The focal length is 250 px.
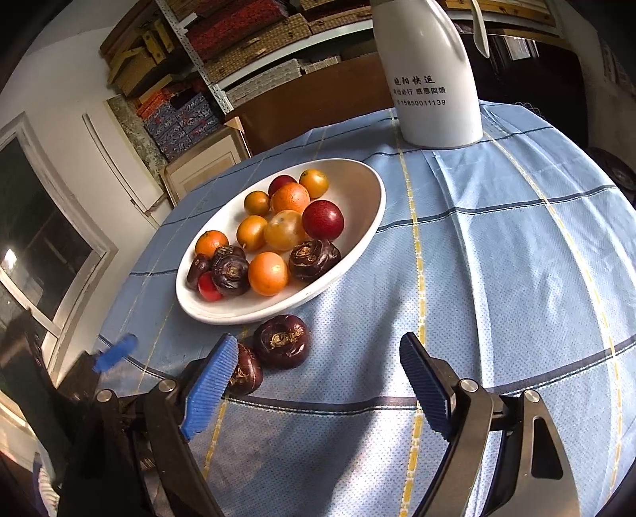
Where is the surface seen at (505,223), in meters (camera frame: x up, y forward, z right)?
(0.044, 0.173, 0.169)

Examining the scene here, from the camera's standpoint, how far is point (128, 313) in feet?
1.138

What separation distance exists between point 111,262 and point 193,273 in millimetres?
1231

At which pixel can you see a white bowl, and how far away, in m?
[358, 187], 0.262 m

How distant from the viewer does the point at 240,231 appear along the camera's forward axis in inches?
10.14

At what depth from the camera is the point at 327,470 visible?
0.370ft

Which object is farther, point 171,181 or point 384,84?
point 171,181

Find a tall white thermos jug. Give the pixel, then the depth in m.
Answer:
[431,76], 0.212 m

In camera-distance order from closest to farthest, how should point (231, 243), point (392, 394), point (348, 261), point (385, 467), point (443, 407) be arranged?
1. point (443, 407)
2. point (385, 467)
3. point (392, 394)
4. point (348, 261)
5. point (231, 243)

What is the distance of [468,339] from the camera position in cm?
13.3

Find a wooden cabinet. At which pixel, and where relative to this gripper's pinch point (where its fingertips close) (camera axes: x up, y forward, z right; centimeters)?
[318, 100], offset (80.6, 77.8, -0.7)

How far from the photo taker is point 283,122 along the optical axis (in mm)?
1003

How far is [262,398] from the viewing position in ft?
0.539

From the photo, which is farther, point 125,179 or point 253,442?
point 125,179

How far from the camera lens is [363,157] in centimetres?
34.8

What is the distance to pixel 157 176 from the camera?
1.233 meters

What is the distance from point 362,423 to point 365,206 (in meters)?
0.194

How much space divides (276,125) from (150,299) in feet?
3.325

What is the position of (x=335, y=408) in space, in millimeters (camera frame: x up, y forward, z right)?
(-89, 141, 10)

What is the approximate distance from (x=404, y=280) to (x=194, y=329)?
0.222m
